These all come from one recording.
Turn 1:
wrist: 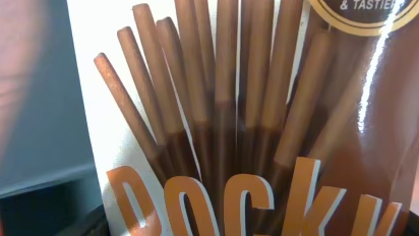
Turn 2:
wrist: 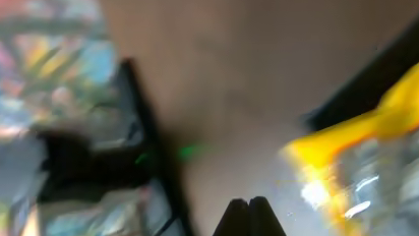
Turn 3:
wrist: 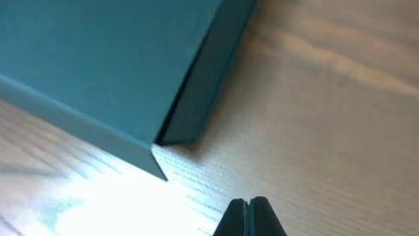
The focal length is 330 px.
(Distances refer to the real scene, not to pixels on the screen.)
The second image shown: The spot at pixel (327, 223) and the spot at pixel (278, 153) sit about 7.7 centimeters from each other.
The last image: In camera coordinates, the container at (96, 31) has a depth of 23.9 centimeters.
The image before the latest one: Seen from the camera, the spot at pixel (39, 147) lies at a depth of 41.3 centimeters.
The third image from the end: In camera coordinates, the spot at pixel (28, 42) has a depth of 38.6 centimeters.
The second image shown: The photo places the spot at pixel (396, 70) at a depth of 15.3 centimeters.
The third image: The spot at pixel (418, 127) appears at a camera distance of 26.5 centimeters.
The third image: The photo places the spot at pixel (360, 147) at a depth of 27.6 centimeters.
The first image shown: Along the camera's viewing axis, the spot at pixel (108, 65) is 7.5 centimeters out.
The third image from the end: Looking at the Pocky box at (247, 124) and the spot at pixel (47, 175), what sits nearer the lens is the Pocky box at (247, 124).
